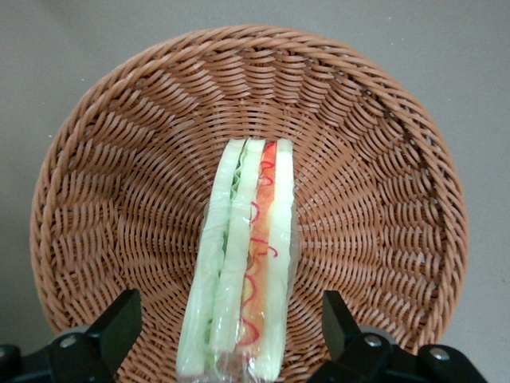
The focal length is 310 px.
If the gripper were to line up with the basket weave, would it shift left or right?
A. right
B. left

B.

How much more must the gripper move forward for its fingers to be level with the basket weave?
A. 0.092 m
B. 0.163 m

A.

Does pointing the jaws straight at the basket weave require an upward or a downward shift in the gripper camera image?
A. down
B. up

B.

